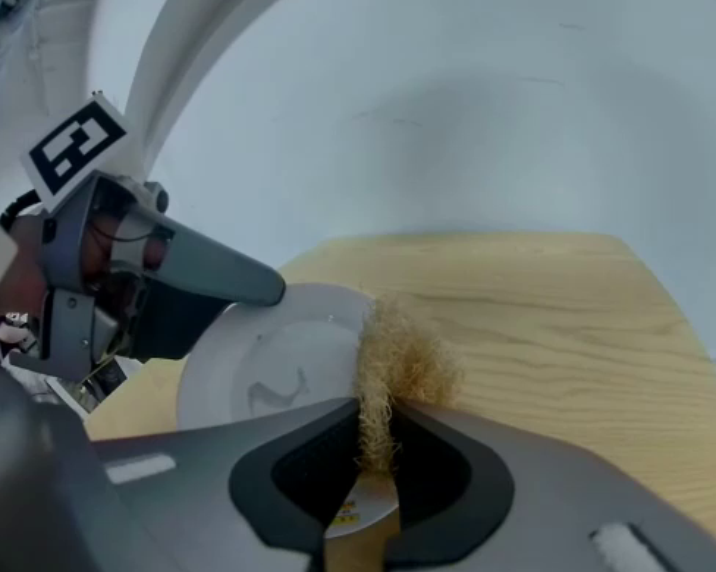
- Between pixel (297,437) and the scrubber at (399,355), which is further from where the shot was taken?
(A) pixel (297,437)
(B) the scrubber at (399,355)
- B
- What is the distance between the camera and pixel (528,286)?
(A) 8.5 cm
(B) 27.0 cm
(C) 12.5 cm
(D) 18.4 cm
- D
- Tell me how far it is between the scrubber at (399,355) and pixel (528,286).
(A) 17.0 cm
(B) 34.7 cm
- A
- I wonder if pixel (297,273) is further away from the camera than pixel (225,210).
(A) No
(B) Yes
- A
